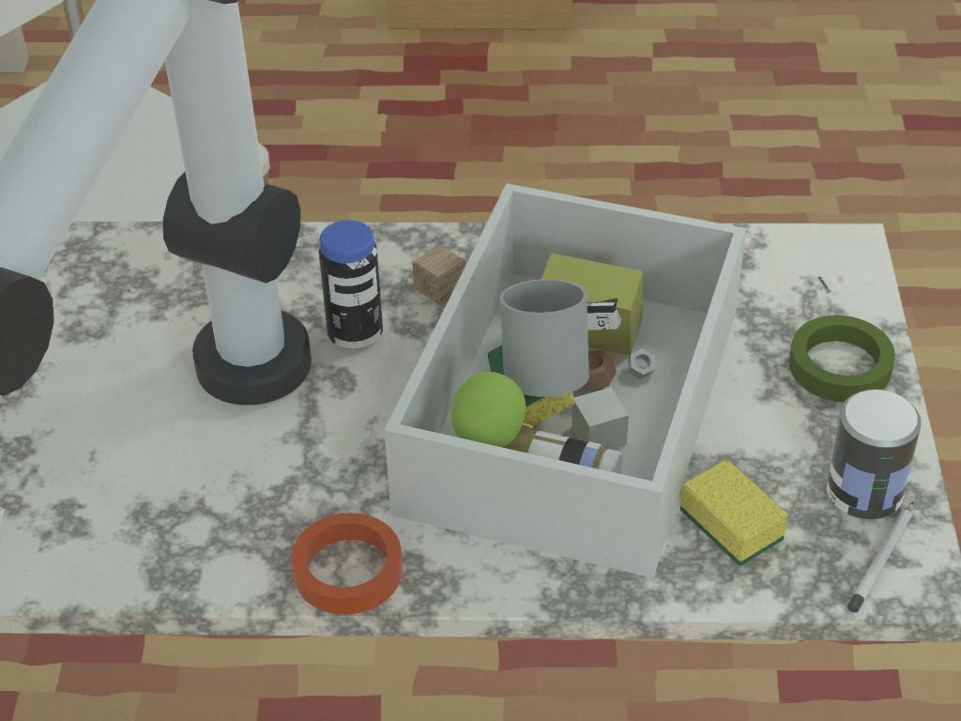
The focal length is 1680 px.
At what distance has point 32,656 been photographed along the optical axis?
2.40 m

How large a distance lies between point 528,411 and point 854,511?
328 mm

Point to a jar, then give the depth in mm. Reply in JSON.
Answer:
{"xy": [350, 283], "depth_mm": 1715}

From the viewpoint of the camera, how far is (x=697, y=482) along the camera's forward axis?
159.4cm

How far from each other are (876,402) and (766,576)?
0.19 m

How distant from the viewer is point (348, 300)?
68.15 inches

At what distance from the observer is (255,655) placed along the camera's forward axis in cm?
239.3

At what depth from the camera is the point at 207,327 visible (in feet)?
5.79

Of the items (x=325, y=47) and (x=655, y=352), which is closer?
(x=655, y=352)

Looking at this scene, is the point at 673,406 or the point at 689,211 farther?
the point at 689,211

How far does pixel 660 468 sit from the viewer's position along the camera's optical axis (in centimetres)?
149.7

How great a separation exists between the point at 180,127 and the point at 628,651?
1172mm

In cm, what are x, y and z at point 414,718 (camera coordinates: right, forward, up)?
(-9.1, 231.3, -49.4)

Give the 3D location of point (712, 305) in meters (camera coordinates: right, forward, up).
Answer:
(0.229, 1.651, 0.054)

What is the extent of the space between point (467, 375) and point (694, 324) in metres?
0.26

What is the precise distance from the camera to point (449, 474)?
1550 mm

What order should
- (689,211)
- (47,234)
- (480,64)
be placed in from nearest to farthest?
(47,234), (689,211), (480,64)

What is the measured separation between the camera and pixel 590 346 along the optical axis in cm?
177.9
